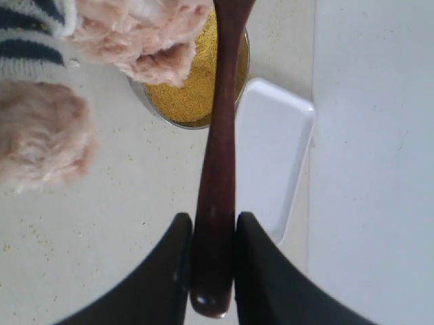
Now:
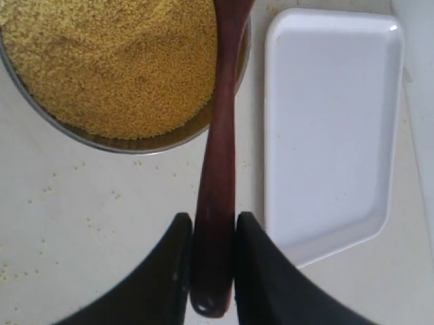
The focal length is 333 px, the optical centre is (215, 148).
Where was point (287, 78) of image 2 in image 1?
[246, 119]
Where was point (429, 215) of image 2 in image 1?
[310, 248]
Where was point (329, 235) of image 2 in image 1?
hidden
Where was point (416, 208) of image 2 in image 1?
[302, 239]
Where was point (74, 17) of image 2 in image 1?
hidden
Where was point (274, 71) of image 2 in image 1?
[241, 111]
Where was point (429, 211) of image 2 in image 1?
[310, 245]
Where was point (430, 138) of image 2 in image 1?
[319, 188]
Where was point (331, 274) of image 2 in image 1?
hidden
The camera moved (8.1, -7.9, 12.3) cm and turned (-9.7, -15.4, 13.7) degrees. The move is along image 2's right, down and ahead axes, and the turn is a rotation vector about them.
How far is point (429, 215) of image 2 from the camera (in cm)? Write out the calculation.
Same point in image 1: (310, 248)
Lens distortion: small
Without the rotation = (310, 248) rotated by (9.7, 15.4, -13.7) degrees = (429, 159)
Parallax in y = 159 - 215 = -56 px
Pixels from centre = 159 - 148 = 11 px
Depth = (focal length · move down - pixels from centre · move ahead) / parallax = (333 · (-7.9) - 11 · 12.3) / (-56) = (-2630.7 - 135.3) / (-56) = -2766 / (-56) = 49.4 cm
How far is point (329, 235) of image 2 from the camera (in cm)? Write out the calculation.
Same point in image 1: hidden, so can't triangulate
Depth by eye ≈ 39.1 cm
